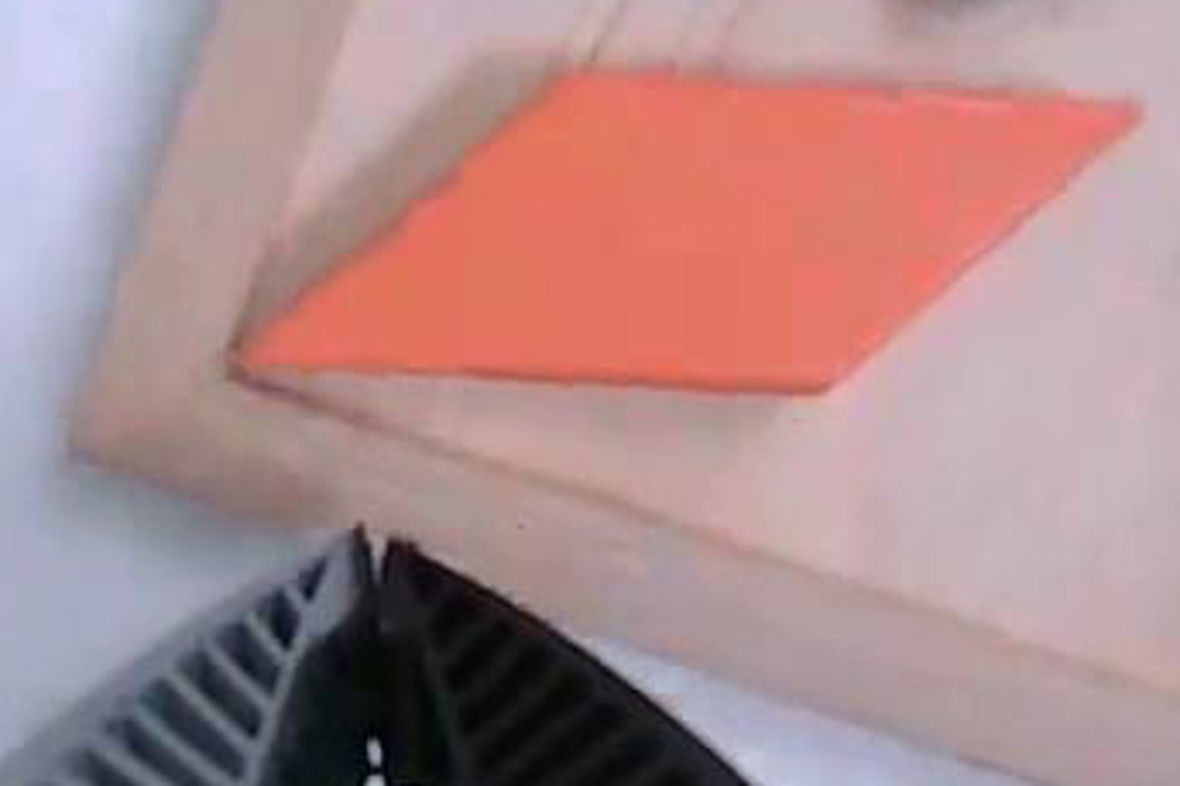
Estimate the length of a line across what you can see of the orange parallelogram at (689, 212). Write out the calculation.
Physical size ≈ 2.7 cm
Edge pixels: (682, 391), (696, 75)
Size in pixels = sqrt((696 - 682)^2 + (391 - 75)^2) = 316 px
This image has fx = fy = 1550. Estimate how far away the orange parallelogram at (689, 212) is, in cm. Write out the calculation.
Depth = focal length * physical size / size in pixels = 1550 * 2.7 / 316 = 13.2 cm
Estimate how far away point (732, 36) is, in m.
0.133
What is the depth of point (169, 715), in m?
0.105
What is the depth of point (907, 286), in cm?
13.1
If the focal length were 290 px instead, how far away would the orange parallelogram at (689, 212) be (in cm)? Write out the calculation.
Depth = focal length * physical size / size in pixels = 290 * 2.7 / 316 = 2.5 cm
